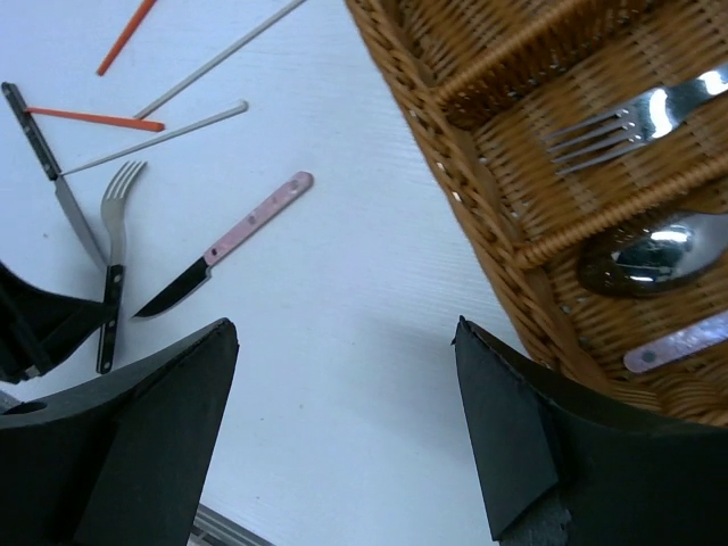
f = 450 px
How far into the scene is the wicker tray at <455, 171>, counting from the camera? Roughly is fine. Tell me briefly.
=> About 0.21 m from the camera.
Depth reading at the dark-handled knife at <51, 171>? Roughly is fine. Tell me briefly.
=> Depth: 0.43 m.
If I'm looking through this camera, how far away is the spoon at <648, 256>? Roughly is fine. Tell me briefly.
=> The camera is 0.22 m from the spoon at <648, 256>.
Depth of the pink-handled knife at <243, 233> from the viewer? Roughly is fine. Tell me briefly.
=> Roughly 0.34 m.
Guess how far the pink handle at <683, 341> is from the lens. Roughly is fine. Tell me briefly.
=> It's about 0.22 m away.
